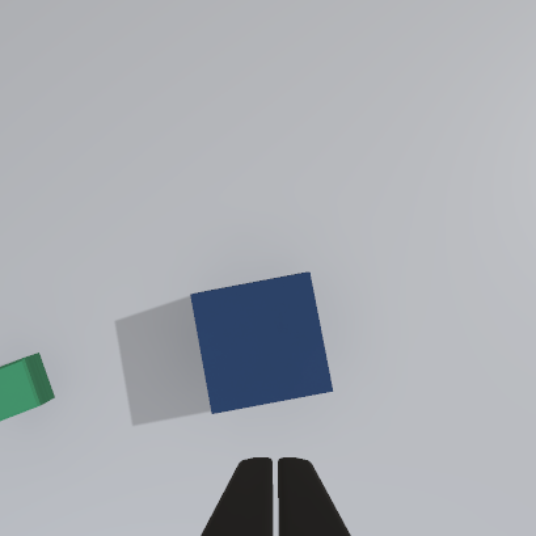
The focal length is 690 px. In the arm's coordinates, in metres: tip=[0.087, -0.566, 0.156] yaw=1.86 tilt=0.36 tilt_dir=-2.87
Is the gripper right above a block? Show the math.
Block: pixel (261, 342)
Spot straight below the gripper: (271, 348)
Error right in the image ≈ -0.005 m
Error up in the image ≈ 0.002 m
Image right, in the arm's axes = (cos(yaw), sin(yaw)) = (cos(1.86), sin(1.86)) = (-0.285, 0.958)
Image up, in the arm's axes = (-sin(yaw), cos(yaw)) = (-0.958, -0.285)
Move = error right * image right + error up * image up = -0.005 * (-0.285, 0.958) + 0.002 * (-0.958, -0.285) = (0.000, -0.005) m
Target = tip + move = (0.087, -0.566) + (0.000, -0.005) = (0.087, -0.571) m
Distance to move = sqrt(0.000^2 + (-0.005)^2) = 0.005 m
Lined up (within 0.02 m)? 0.005 < 0.02, so yes
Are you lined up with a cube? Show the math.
Cube: pixel (16, 387)
Spot straight below the gripper: (271, 348)
Error right in the image ≈ -0.110 m
Error up in the image ≈ -0.019 m
Image right, in the arm's axes = (cos(yaw), sin(yaw)) = (cos(1.86), sin(1.86)) = (-0.285, 0.958)
Image up, in the arm's axes = (-sin(yaw), cos(yaw)) = (-0.958, -0.285)
Move = error right * image right + error up * image up = -0.110 * (-0.285, 0.958) + (-0.019) * (-0.958, -0.285) = (0.050, -0.100) m
Target = tip + move = (0.087, -0.566) + (0.050, -0.100) = (0.137, -0.666) m
Distance to move = sqrt(0.050^2 + (-0.100)^2) = 0.112 m
Lined up (within 0.02 m)? 0.112 >= 0.02, so no
